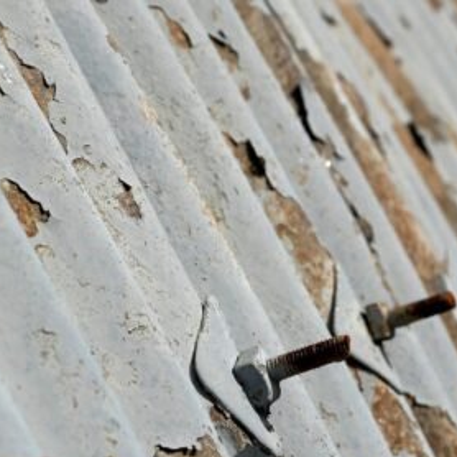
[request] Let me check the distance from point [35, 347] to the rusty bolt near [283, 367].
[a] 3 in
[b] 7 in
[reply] [a]
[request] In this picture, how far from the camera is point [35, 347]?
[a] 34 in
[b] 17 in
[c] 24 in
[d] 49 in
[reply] [b]
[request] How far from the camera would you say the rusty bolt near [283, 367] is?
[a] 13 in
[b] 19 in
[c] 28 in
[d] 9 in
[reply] [b]
